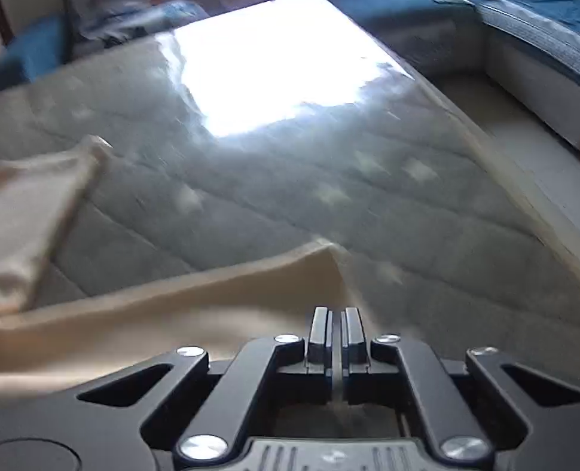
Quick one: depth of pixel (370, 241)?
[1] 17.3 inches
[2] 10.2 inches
2
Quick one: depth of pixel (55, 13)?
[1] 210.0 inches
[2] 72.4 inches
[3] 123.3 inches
2
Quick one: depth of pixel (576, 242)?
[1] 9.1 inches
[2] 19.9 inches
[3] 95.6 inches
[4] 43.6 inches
1
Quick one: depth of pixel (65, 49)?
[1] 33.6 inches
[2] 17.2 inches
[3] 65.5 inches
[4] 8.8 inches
3
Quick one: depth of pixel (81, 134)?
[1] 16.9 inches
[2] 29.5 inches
1
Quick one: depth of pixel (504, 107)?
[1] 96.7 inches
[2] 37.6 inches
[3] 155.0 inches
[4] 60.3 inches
4
